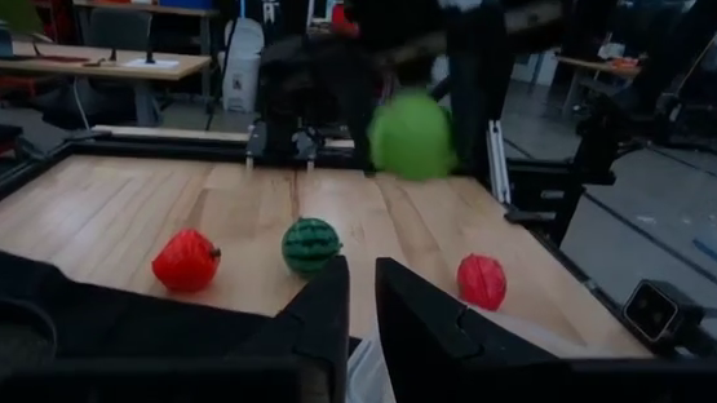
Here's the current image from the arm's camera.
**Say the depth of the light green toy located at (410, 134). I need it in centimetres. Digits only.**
21.8

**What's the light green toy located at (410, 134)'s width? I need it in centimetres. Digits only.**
4.2

